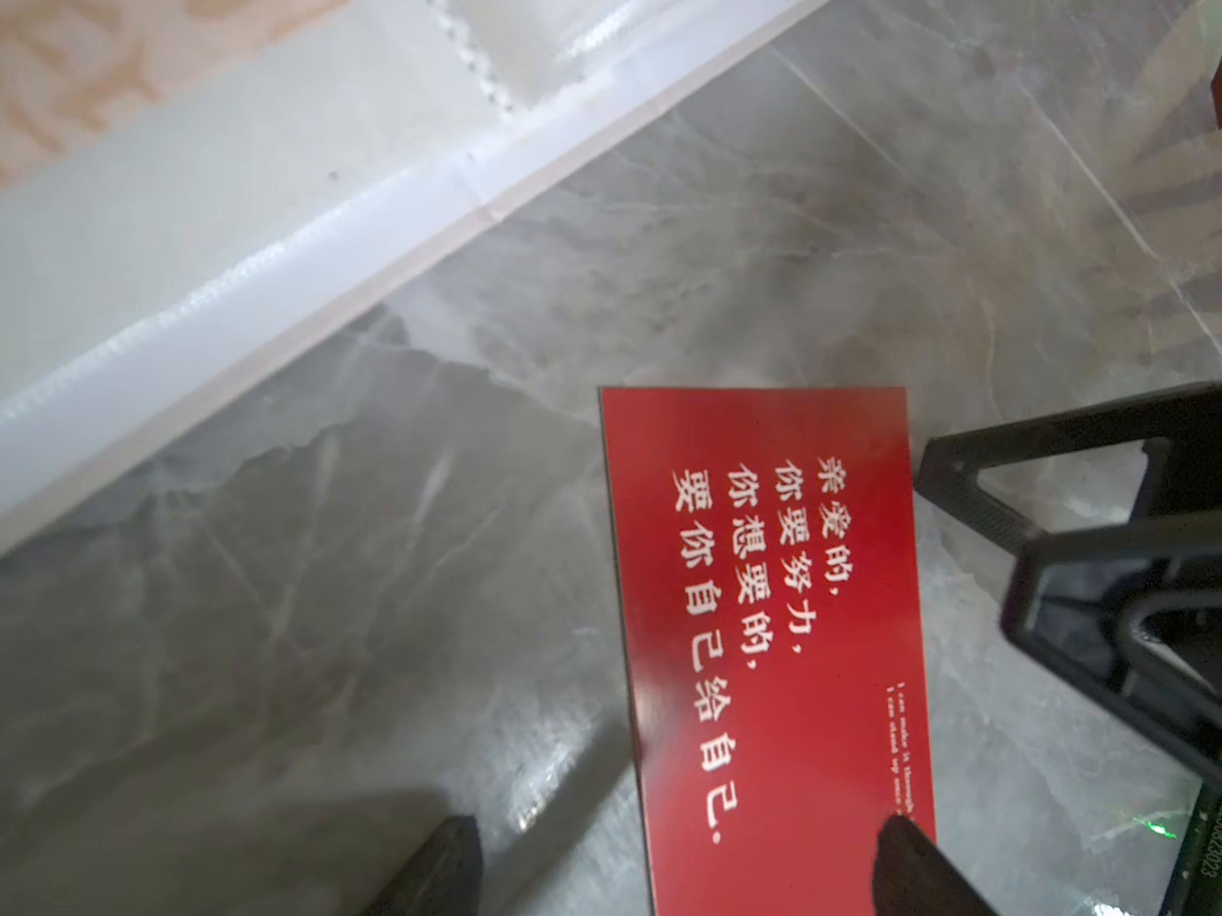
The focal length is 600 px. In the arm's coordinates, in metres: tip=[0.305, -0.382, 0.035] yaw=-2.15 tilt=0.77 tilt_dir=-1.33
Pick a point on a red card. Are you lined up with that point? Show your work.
Red card: at (762, 485)
Where the gripper would land if lowered vertically: (609, 808)
Offset right in the image ≈ 0.039 m
Offset up in the image ≈ 0.060 m
Image right, in the arm's axes = (cos(yaw), sin(yaw)) = (cos(-2.15), sin(-2.15)) = (-0.547, -0.837)
Image up, in the arm's axes = (-sin(yaw), cos(yaw)) = (0.837, -0.547)
Move = offset right × image right + offset up × image up = 0.039 × (-0.547, -0.837) + 0.060 × (0.837, -0.547) = (0.029, -0.065) m
New position = tip + move = (0.305, -0.382) + (0.029, -0.065) = (0.334, -0.447) m
Distance to move = √(0.029² + (-0.065)²) = 0.071 m
Lined up (within 0.02 m)? 0.071 ≥ 0.02, so no
